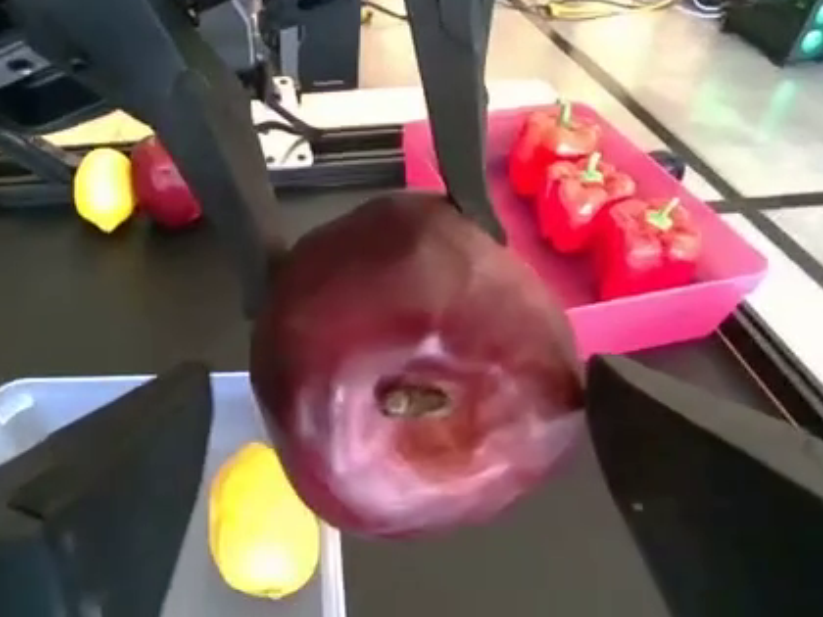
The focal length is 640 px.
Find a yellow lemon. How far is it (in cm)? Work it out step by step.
Pixel: (104, 173)
Opposite edges: (104, 147), (104, 232)
Size in the image = 232 - 147 = 85 px
Actual size ≈ 7.4 cm
Depth = focal length × actual size / size in the image = 640 × 7.4 / 85 = 55.7 cm
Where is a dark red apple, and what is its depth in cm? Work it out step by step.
Pixel: (418, 365)
Opposite edges: (338, 220), (487, 517)
Size in the image = √((487 - 338)² + (517 - 220)²) = 332 px
Actual size ≈ 5.8 cm
Depth = focal length × actual size / size in the image = 640 × 5.8 / 332 = 11.2 cm
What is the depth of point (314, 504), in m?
0.114
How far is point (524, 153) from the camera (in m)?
0.567
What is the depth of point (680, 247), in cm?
43.9
